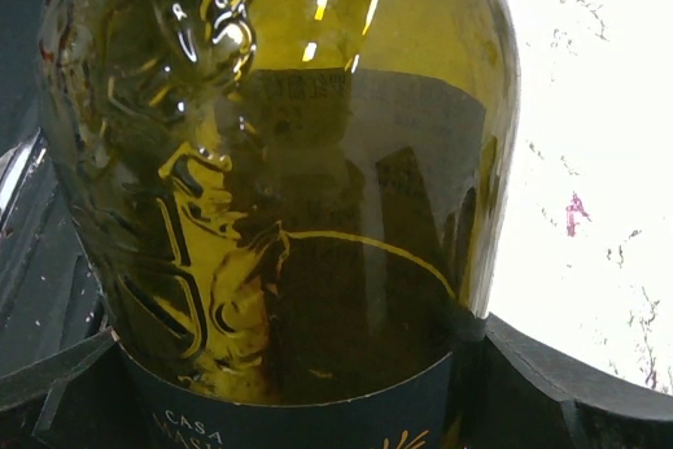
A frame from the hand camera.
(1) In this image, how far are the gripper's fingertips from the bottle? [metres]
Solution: 0.095 meters
